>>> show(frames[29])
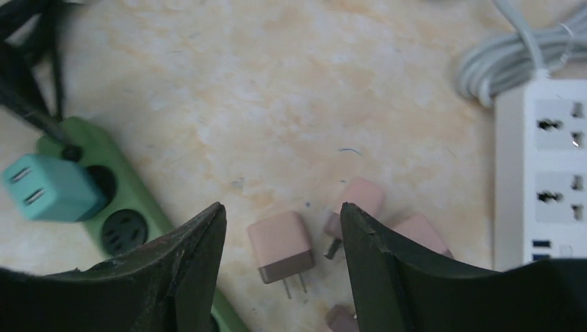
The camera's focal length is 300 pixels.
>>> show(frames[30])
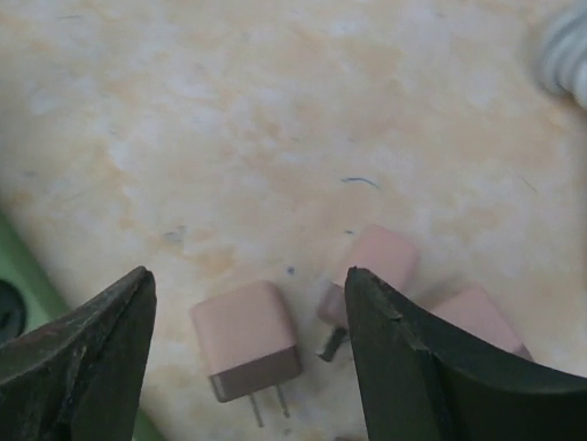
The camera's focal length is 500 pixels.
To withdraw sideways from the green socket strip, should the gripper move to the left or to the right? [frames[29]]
right

